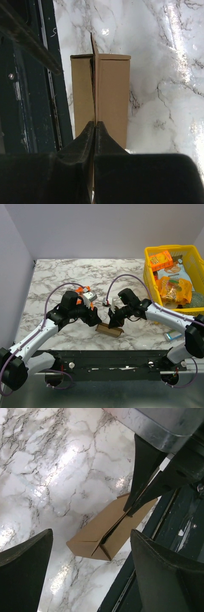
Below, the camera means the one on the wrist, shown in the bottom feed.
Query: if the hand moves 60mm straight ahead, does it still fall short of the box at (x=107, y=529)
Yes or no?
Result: no
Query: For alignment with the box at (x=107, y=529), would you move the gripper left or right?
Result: Right, as far as I can tell.
